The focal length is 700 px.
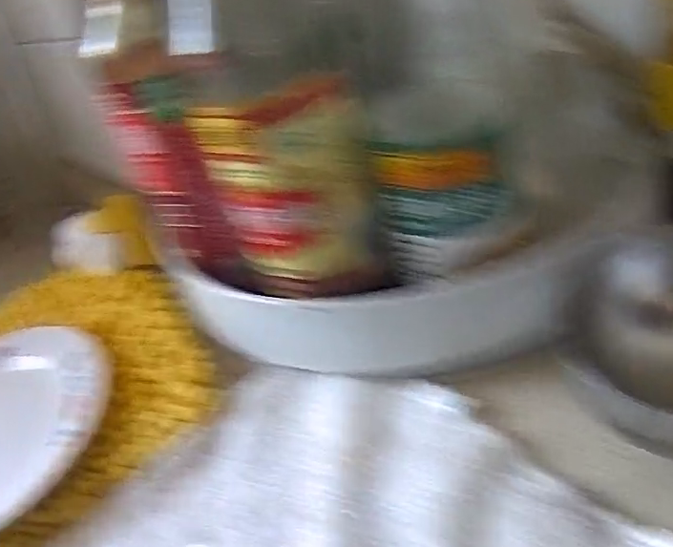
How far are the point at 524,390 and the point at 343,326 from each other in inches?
3.49

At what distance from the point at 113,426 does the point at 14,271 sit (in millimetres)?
266

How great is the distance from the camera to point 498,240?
0.308m

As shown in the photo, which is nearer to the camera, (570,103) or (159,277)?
(570,103)

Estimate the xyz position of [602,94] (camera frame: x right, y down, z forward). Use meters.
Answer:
(0.155, -0.110, 0.392)

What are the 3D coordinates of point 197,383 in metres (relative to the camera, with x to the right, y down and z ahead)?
(-0.071, 0.055, 0.355)

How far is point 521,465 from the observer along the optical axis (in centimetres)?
27.6

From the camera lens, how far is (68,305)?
1.471 ft

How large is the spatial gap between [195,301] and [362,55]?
169mm

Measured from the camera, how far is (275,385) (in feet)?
1.124

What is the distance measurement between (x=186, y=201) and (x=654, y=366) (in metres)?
0.227

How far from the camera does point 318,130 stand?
0.931 feet

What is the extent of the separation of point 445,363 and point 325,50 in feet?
0.488

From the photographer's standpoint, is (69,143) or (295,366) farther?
(69,143)

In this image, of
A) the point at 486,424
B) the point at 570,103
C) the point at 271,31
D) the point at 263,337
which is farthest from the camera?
the point at 570,103

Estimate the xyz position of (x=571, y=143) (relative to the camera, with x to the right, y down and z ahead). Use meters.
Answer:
(0.125, -0.073, 0.365)

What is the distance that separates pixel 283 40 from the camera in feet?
0.886

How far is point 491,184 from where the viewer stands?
29.2 cm

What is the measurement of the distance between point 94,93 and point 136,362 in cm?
21.6

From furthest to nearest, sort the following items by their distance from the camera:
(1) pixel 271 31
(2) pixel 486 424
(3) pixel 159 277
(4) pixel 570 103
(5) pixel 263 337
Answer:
1. (3) pixel 159 277
2. (4) pixel 570 103
3. (5) pixel 263 337
4. (2) pixel 486 424
5. (1) pixel 271 31

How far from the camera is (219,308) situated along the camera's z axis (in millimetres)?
352

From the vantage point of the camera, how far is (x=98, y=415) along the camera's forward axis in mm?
352

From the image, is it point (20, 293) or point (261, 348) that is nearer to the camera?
point (261, 348)
